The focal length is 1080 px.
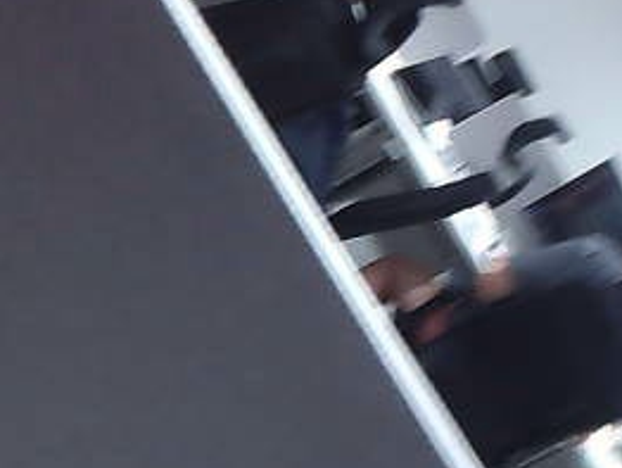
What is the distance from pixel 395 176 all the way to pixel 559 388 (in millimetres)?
920

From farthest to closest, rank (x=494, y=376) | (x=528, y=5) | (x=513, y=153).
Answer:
(x=528, y=5) → (x=494, y=376) → (x=513, y=153)

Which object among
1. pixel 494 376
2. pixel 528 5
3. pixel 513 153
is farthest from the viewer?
pixel 528 5

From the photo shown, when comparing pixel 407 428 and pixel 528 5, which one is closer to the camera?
pixel 407 428

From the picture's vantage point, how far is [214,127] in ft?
0.987

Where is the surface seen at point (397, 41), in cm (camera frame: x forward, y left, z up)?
(150.2, -12.0, 26.3)

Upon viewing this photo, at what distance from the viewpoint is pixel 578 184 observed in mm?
3516

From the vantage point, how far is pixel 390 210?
2421mm

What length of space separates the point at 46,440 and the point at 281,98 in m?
1.325

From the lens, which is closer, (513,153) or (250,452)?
(250,452)

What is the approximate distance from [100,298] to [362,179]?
319.9cm

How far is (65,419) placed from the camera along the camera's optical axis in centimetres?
32.7

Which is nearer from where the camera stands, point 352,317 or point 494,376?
point 352,317

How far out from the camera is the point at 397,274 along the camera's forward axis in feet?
11.399

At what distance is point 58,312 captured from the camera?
0.320 metres

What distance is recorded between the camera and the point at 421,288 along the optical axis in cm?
339.6

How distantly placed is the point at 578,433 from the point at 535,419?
0.516ft

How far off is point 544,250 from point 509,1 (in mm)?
2030

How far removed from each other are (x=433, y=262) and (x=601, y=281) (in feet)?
2.490

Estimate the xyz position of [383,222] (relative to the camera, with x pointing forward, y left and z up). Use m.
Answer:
(2.432, -0.163, 0.027)

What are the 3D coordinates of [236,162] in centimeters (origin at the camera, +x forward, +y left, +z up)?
(30.2, 2.0, 1.9)

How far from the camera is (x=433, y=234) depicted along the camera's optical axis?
11.519ft

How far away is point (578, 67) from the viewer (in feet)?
15.314
